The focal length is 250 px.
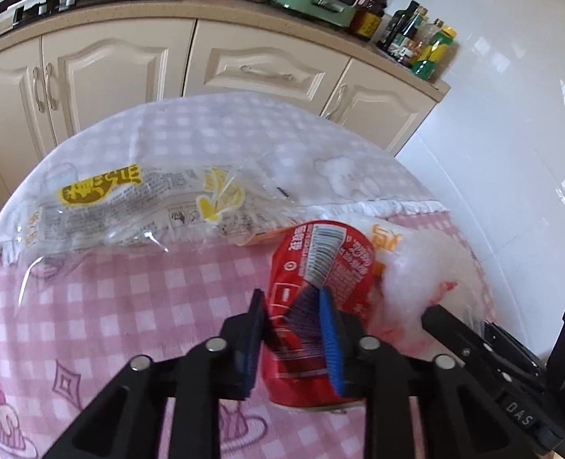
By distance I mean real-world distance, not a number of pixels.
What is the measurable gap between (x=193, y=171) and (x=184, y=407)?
0.501 feet

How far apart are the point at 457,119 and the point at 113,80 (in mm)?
1015

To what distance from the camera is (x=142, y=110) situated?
222mm

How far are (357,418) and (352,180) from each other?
0.734 feet

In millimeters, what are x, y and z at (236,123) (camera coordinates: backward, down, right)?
(-254, -114, -50)

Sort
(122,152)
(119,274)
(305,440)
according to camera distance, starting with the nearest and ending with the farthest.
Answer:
(305,440) < (119,274) < (122,152)

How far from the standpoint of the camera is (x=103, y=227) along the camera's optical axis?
0.140m

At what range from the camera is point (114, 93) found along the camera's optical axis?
1.503 ft

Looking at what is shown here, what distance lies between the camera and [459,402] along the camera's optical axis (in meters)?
0.044

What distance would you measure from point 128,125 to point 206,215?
15.6 cm

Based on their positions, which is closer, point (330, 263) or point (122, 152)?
point (330, 263)

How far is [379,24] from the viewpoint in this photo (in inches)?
25.64

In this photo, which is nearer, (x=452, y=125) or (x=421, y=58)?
(x=421, y=58)

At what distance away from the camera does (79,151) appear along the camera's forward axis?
0.549 ft

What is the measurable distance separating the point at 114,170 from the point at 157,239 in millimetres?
84

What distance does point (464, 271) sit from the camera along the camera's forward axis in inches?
5.62

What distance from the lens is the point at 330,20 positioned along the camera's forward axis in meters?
0.527

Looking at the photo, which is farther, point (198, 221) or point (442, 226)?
point (442, 226)

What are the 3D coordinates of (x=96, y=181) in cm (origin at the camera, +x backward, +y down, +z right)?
(-12.0, -2.9, -11.2)

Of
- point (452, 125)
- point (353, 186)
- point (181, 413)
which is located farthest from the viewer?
point (452, 125)

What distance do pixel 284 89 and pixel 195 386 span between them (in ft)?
2.224

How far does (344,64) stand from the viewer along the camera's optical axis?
55.2 cm

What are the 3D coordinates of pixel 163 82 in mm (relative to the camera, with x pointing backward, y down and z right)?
(-486, -355, -289)
